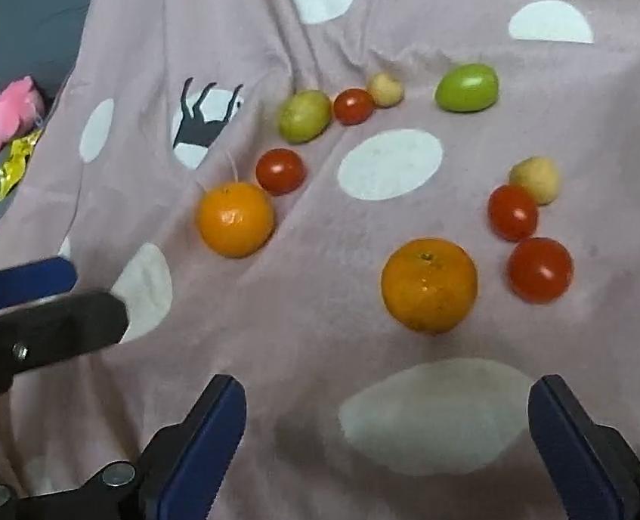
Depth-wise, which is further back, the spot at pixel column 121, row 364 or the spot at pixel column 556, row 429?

It's the spot at pixel column 121, row 364.

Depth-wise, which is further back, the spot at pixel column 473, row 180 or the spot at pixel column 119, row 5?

It's the spot at pixel column 119, row 5.

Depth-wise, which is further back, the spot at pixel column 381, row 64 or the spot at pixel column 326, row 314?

It's the spot at pixel column 381, row 64.

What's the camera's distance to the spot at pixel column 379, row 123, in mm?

325 mm from the camera.

